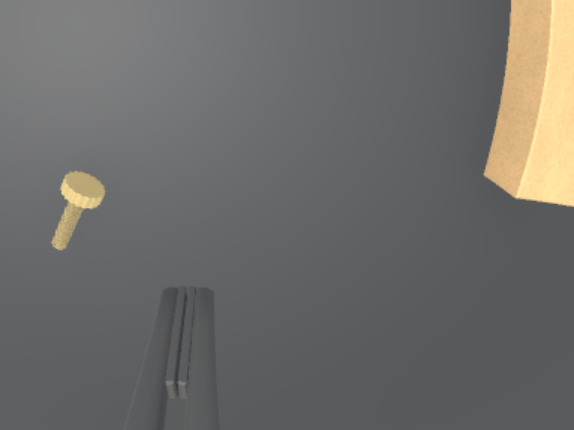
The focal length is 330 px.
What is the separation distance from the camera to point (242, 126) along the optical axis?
10.0cm

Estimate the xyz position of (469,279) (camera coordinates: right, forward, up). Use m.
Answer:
(0.095, 0.153, -0.029)

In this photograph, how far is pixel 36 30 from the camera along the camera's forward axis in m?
0.070

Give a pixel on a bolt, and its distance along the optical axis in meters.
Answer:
(81, 195), 0.085 meters

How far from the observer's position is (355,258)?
133 mm

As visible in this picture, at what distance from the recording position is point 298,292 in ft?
0.447

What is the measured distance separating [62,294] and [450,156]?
0.550 feet

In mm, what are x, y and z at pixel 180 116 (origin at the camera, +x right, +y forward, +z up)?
(-31, 95, 31)

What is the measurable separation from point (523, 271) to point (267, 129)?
166mm

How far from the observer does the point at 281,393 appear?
6.80 inches

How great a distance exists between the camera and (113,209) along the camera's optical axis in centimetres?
10.4

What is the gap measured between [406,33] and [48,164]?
0.125 metres

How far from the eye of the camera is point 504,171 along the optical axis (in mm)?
111

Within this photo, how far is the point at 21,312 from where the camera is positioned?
0.116m

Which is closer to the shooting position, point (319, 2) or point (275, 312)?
point (319, 2)

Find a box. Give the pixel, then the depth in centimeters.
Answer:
(531,96), 9.3 centimeters
